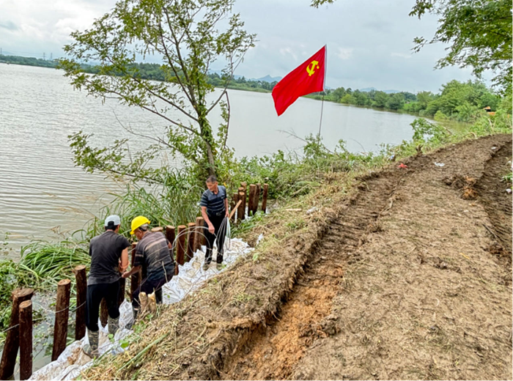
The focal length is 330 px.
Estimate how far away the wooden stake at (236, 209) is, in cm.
608.6
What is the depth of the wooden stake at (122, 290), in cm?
401.2
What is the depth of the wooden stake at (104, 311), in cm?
376.8
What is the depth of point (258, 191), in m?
7.129
